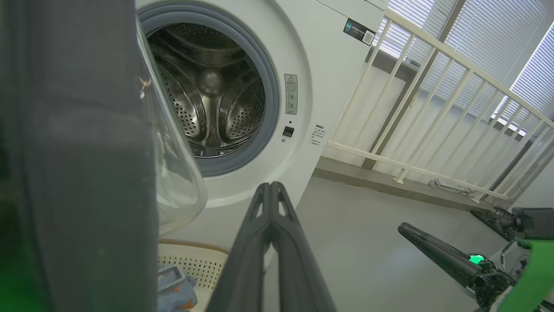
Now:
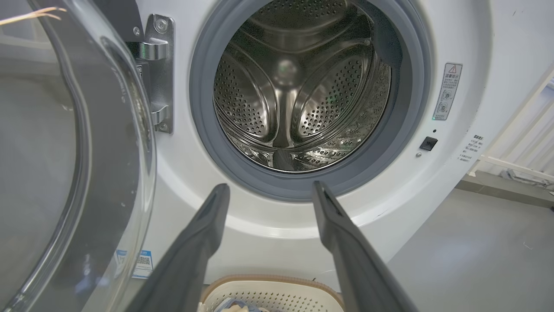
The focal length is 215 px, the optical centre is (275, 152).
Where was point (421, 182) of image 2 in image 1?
[289, 161]
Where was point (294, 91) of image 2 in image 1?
[219, 98]
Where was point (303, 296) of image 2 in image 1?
[206, 259]
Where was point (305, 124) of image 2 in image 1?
[233, 127]
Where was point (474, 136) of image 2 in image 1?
[316, 125]
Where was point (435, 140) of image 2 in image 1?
[292, 129]
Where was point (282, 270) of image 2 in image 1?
[193, 239]
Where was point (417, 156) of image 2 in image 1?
[282, 140]
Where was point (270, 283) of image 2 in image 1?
[176, 246]
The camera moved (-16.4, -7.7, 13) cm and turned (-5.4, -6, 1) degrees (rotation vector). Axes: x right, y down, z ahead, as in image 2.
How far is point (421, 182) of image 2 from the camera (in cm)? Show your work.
In image 1: (289, 161)
Lens distortion: small
With the camera's turn undone = (289, 161) rotated by (5.4, 6, -1) degrees = (312, 140)
Shift in x = 312 - 421 = -109 px
Pixels from centre = 312 - 275 = 37 px
Depth = (focal length · move right - pixels from centre · move ahead) / shift = (215 · (-16.4) - 37 · 13) / (-109) = (-3526 - 481) / (-109) = -4007 / (-109) = 36.8 cm
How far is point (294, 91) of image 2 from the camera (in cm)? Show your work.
In image 1: (219, 98)
Lens distortion: small
With the camera's turn undone = (219, 98) rotated by (5.4, 6, -1) degrees = (240, 78)
Shift in x = 240 - 294 = -54 px
Pixels from centre = 240 - 275 = -35 px
Depth = (focal length · move right - pixels from centre · move ahead) / shift = (215 · (-16.4) - (-35) · 13) / (-54) = (-3526 - (-455)) / (-54) = -3071 / (-54) = 56.9 cm
